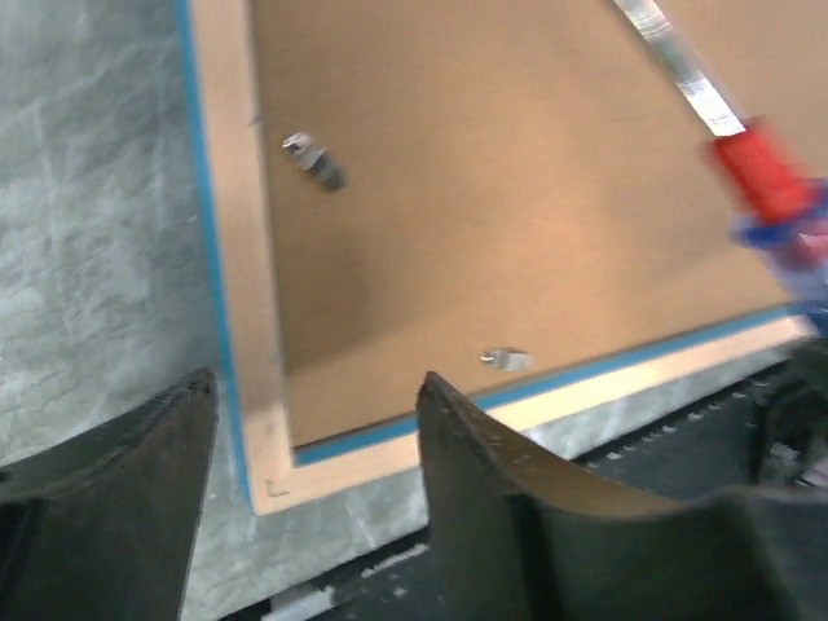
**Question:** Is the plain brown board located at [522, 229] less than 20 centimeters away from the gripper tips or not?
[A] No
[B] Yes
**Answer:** [B]

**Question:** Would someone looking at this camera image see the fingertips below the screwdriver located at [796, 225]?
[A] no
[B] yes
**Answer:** [B]

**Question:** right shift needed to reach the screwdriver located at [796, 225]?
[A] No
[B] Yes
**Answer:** [B]

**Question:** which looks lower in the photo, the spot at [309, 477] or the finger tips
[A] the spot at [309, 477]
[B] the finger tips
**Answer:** [A]

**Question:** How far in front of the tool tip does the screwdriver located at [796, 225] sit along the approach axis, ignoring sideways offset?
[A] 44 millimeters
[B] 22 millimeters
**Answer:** [B]

